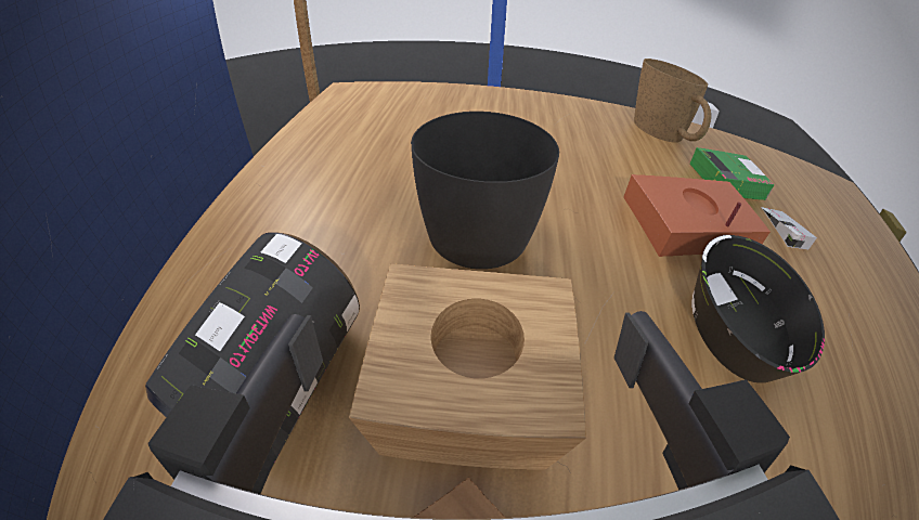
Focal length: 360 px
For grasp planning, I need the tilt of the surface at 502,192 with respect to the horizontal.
89 deg

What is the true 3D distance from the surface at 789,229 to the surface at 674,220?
19 centimetres

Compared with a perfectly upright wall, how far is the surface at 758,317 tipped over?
90 deg

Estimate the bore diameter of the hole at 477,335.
4 centimetres

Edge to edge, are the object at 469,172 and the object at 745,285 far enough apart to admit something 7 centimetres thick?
Yes

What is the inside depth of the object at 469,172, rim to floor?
8 centimetres

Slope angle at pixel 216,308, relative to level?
9 deg

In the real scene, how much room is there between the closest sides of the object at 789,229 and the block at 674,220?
7 centimetres

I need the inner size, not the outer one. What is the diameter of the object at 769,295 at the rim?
12 centimetres

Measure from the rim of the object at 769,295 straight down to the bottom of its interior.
3 centimetres

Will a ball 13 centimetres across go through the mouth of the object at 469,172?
No

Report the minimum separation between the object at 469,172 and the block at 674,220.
10 centimetres

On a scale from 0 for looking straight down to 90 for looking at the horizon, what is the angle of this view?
43 deg

